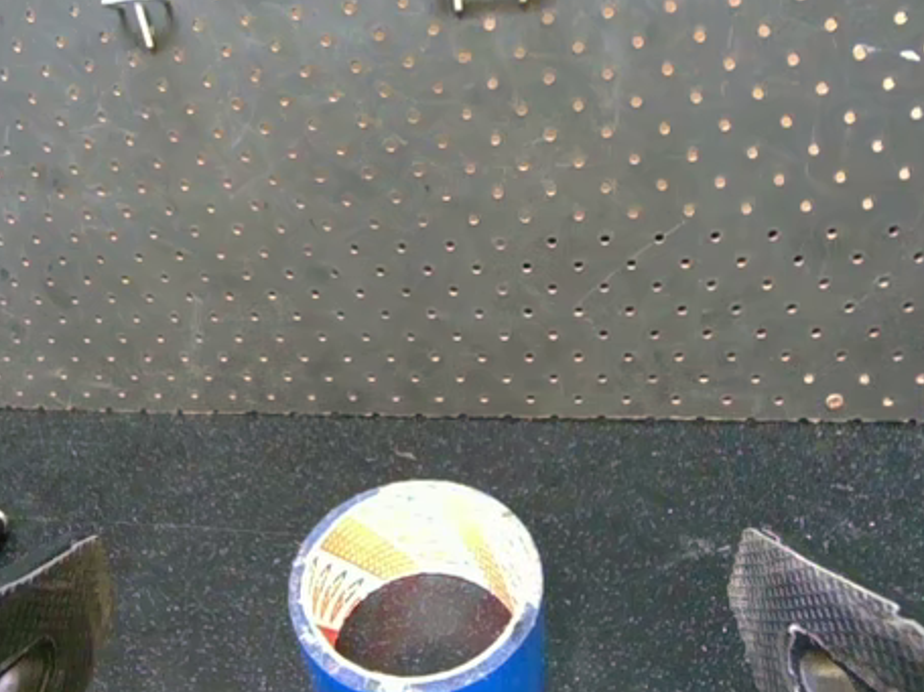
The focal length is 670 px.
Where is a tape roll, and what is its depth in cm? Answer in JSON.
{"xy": [419, 532], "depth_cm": 27.4}
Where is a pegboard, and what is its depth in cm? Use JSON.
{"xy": [673, 193], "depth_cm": 30.7}
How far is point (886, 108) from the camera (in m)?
0.276
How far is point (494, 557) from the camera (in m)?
0.257
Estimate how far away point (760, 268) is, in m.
0.314
